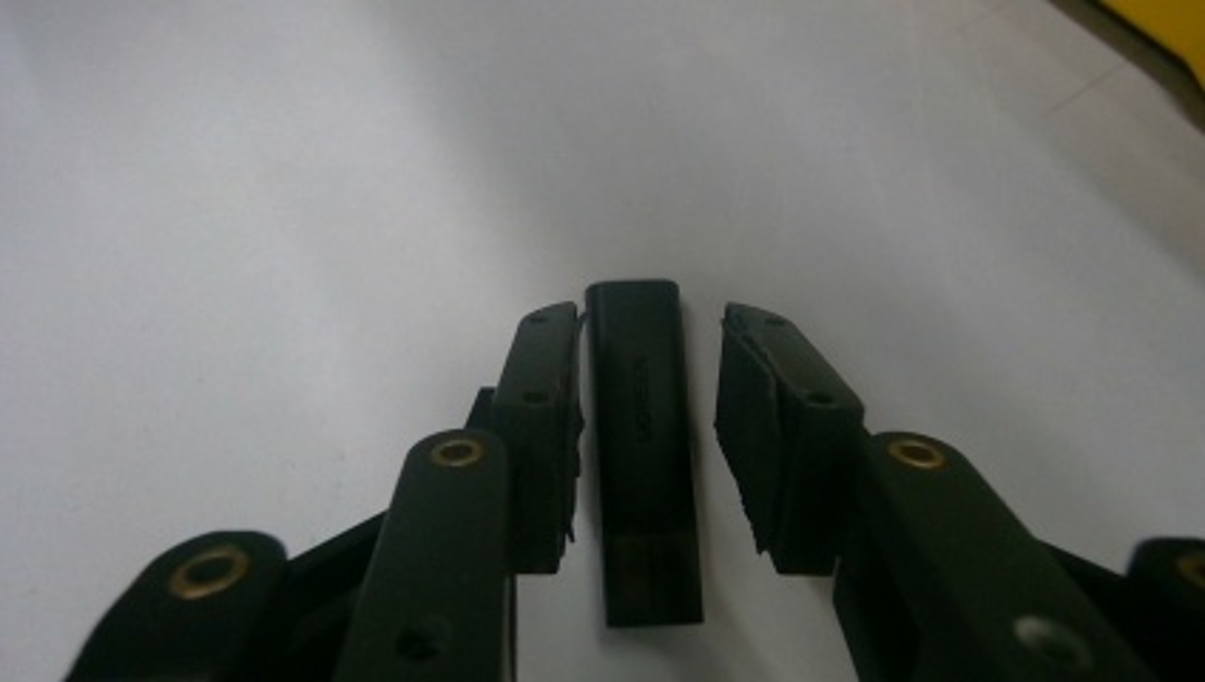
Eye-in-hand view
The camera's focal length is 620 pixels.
Question: Determine the length of the small flat black bar.
Answer: 2.2 inches

Question: Let's figure out how wide the small flat black bar is.
Answer: 0.6 inches

